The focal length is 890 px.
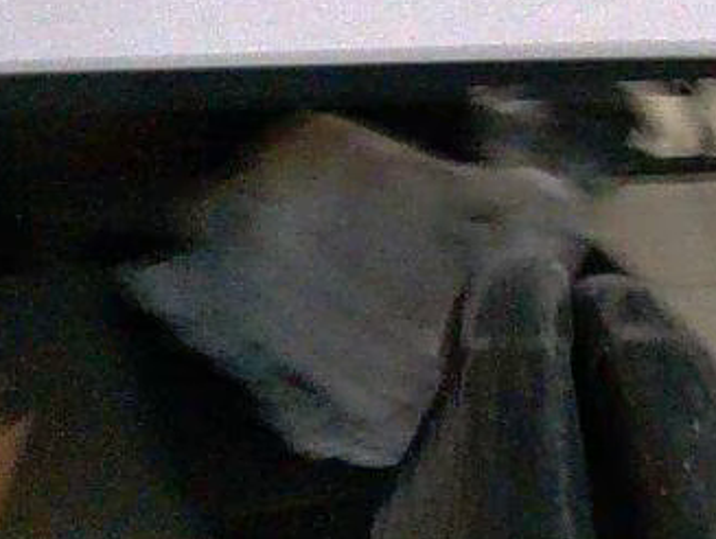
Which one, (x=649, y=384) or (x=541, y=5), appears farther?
(x=541, y=5)

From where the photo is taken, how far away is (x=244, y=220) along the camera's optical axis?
848mm

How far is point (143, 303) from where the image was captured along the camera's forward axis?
884 millimetres

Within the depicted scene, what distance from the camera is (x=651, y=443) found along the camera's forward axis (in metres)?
0.064

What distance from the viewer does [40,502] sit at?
3.056 feet

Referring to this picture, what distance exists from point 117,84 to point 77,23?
0.097 feet

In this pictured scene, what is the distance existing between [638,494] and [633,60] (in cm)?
26.3

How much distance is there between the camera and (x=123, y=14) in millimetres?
315

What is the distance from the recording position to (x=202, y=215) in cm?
90.0

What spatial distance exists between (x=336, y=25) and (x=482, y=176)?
0.567 m

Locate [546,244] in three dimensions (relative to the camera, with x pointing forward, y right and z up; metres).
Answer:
(0.831, 0.179, 0.024)

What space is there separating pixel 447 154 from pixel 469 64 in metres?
0.645

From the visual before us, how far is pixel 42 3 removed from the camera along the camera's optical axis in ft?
1.049

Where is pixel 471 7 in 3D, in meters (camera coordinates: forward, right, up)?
(0.310, 0.040, 0.093)

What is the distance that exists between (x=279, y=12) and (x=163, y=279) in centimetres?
60.1

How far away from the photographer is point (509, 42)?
0.295m

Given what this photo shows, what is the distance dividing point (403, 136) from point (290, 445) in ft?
1.106

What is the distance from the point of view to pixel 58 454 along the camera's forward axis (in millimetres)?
967

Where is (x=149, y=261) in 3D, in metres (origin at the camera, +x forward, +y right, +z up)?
(0.906, -0.199, 0.008)
